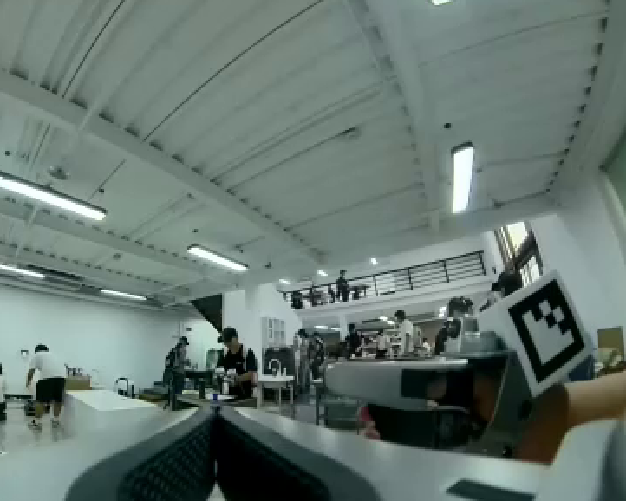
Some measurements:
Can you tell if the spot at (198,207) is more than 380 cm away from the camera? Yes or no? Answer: No.
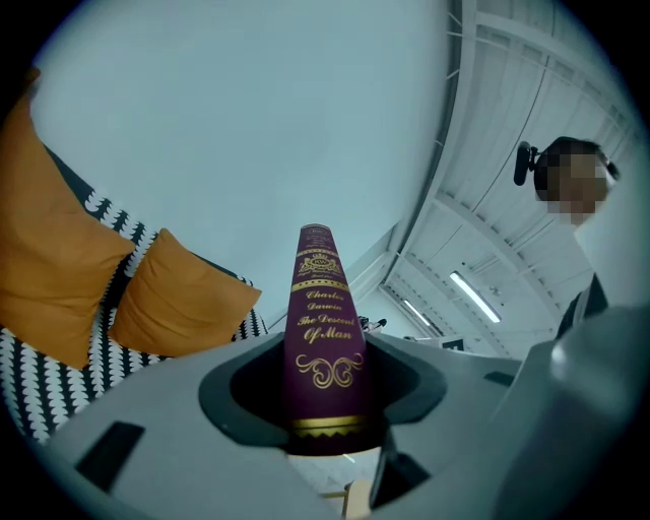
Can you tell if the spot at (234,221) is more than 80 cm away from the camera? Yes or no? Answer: No.
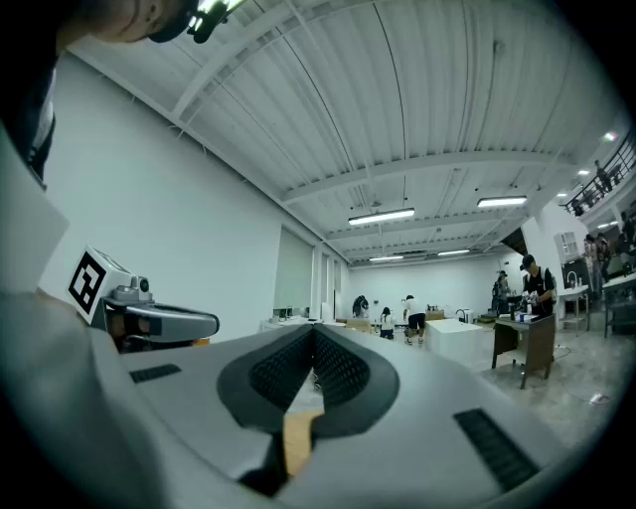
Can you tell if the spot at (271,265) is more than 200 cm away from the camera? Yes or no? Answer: Yes.
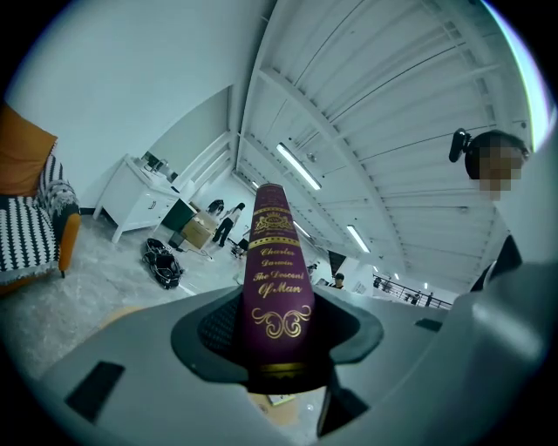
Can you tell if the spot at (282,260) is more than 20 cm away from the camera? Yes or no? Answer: No.
